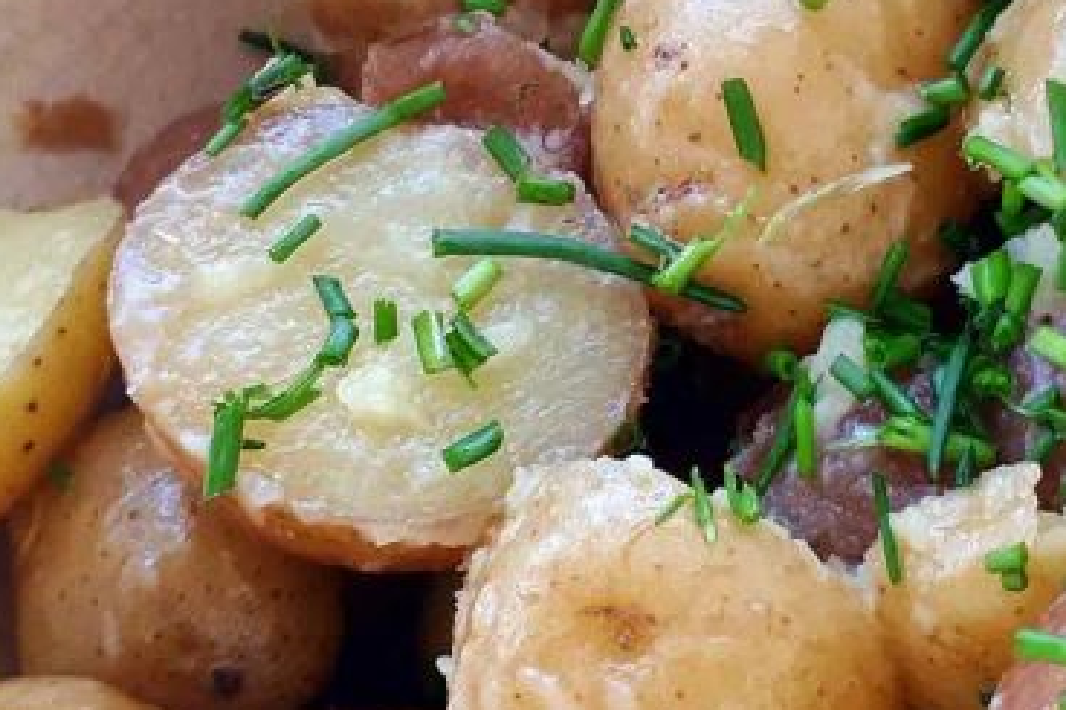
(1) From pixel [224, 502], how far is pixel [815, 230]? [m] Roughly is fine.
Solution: 0.05 metres.
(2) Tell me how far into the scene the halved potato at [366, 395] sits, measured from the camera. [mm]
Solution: 340 millimetres.
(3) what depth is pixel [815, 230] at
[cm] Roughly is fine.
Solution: 34 centimetres.
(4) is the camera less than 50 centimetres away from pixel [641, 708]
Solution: Yes.
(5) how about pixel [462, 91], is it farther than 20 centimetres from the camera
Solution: Yes.
